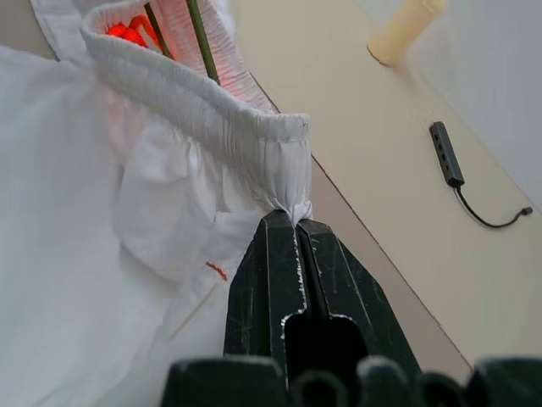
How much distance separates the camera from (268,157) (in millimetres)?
93

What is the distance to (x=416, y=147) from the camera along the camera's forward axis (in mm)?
494

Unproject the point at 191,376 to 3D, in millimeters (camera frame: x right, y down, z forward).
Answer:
(-10, 25, 46)

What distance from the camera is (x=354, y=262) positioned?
0.229ft

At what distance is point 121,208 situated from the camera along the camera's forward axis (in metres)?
0.198

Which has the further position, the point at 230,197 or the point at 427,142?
the point at 427,142

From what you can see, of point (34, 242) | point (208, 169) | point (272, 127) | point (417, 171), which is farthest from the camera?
point (417, 171)

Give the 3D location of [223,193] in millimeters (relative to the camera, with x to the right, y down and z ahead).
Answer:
(-15, -2, 119)

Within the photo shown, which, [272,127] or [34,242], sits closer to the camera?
[272,127]

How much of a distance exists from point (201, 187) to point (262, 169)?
43mm

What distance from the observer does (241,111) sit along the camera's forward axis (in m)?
0.098

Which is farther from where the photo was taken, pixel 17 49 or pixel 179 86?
pixel 17 49

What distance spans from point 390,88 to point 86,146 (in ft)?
1.586

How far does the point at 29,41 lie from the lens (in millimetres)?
264

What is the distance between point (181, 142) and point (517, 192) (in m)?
0.646

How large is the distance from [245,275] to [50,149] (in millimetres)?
222

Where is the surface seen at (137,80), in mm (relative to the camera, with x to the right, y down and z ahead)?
(-51, -47, 133)

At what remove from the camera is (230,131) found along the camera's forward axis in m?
0.105

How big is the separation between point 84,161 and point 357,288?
22.4cm

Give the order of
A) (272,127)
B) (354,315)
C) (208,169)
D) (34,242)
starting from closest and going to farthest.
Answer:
(354,315) → (272,127) → (208,169) → (34,242)

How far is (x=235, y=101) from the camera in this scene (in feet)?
0.329

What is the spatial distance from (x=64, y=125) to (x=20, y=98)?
3.7 cm

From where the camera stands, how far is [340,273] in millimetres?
66
